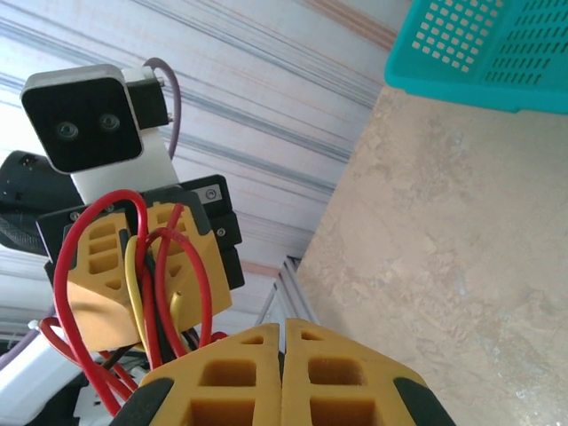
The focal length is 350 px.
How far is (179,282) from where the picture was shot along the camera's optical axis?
0.121m

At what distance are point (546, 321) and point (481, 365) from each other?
74 millimetres

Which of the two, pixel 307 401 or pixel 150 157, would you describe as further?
pixel 150 157

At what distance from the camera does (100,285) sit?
119 millimetres

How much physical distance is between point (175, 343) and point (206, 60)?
55.9 cm

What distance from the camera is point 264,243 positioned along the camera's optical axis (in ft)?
2.478

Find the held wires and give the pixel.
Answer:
[133,284]

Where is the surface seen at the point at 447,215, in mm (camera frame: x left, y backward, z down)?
(-196, -411, 5)

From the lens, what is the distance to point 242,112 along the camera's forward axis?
629 millimetres

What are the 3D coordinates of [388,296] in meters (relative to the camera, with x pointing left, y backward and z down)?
(-0.142, -0.465, 0.115)

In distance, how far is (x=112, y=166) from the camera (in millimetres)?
189

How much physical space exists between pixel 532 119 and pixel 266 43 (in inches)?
16.41

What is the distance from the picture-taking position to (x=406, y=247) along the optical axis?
0.459 metres

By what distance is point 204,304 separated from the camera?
119mm

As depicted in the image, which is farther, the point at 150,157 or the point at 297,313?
the point at 297,313

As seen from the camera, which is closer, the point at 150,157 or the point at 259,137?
the point at 150,157

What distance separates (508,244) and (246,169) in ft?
1.508

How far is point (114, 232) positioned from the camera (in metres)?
0.152
